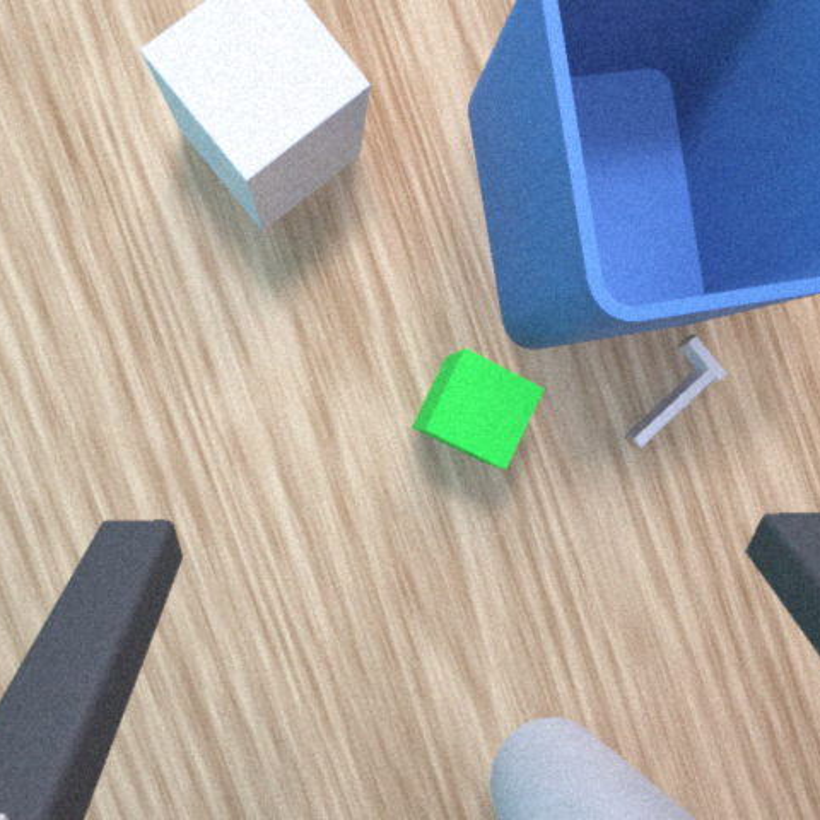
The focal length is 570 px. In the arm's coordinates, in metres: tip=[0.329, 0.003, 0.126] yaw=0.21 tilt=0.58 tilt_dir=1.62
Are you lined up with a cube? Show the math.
Cube: pixel (477, 409)
Where the gripper would land: (383, 463)
Error right in the image ≈ 0.033 m
Error up in the image ≈ 0.024 m
Image right, in the arm's axes = (cos(yaw), sin(yaw)) = (cos(0.21), sin(0.21)) = (0.978, 0.208)
Image up, in the arm's axes = (-sin(yaw), cos(yaw)) = (-0.208, 0.978)
Move = error right × image right + error up × image up = 0.033 × (0.978, 0.208) + 0.024 × (-0.208, 0.978) = (0.027, 0.030) m
Target = tip + move = (0.329, 0.003) + (0.027, 0.030) = (0.356, 0.033) m
Distance to move = √(0.027² + 0.030²) = 0.040 m
Lined up (within 0.02 m)? 0.040 ≥ 0.02, so no
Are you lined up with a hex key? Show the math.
Hex key: pixel (680, 393)
Where the gripper would land: (383, 463)
Error right in the image ≈ 0.135 m
Error up in the image ≈ 0.029 m
Image right, in the arm's axes = (cos(yaw), sin(yaw)) = (cos(0.21), sin(0.21)) = (0.978, 0.208)
Image up, in the arm's axes = (-sin(yaw), cos(yaw)) = (-0.208, 0.978)
Move = error right × image right + error up × image up = 0.135 × (0.978, 0.208) + 0.029 × (-0.208, 0.978) = (0.126, 0.056) m
Target = tip + move = (0.329, 0.003) + (0.126, 0.056) = (0.455, 0.059) m
Distance to move = √(0.126² + 0.056²) = 0.138 m
Lined up (within 0.02 m)? 0.138 ≥ 0.02, so no
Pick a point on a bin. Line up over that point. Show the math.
Bin: pixel (670, 163)
Where the gripper would land: (383, 463)
Error right in the image ≈ 0.135 m
Error up in the image ≈ 0.136 m
Image right, in the arm's axes = (cos(yaw), sin(yaw)) = (cos(0.21), sin(0.21)) = (0.978, 0.208)
Image up, in the arm's axes = (-sin(yaw), cos(yaw)) = (-0.208, 0.978)
Move = error right × image right + error up × image up = 0.135 × (0.978, 0.208) + 0.136 × (-0.208, 0.978) = (0.104, 0.161) m
Target = tip + move = (0.329, 0.003) + (0.104, 0.161) = (0.433, 0.164) m
Distance to move = √(0.104² + 0.161²) = 0.192 m
Lined up before the move (within 0.02 m)? 0.192 ≥ 0.02, so no
